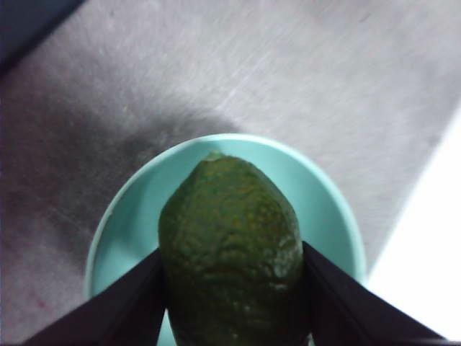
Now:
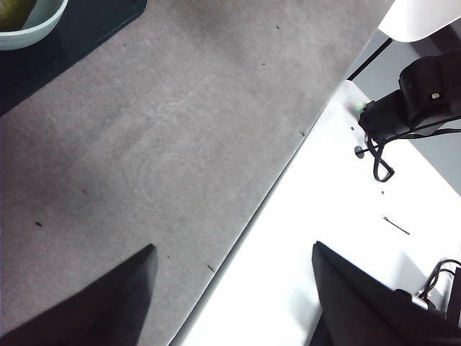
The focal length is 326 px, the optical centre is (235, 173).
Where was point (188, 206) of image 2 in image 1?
hidden
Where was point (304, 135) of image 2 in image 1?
[436, 145]
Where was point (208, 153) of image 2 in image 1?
hidden
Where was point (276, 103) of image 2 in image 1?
[388, 89]
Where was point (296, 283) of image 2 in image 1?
out of view
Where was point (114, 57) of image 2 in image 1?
[94, 38]
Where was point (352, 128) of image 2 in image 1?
out of view
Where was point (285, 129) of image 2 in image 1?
[402, 136]
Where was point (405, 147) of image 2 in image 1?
out of view
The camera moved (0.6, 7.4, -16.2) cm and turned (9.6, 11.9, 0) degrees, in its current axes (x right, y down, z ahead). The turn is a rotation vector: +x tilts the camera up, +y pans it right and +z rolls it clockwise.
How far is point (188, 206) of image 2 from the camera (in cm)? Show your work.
In image 1: hidden, so can't triangulate
Depth by eye ≈ 33.7 cm
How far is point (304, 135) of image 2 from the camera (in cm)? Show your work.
In image 1: (436, 145)
Lens distortion: small
Corrected for the turn = (436, 145) rotated by (-9.6, -11.9, 0) degrees = (352, 200)
Parallax in y = 200 - 135 = 65 px
Pixels from centre = 200 - 173 = 27 px
Depth = (focal length * move down - pixels from centre * move ahead) / parallax = (326 * 7.4 - 27 * (-16.2)) / 65 = (2412.4 - (-437.4)) / 65 = 2849.8 / 65 = 43.8 cm
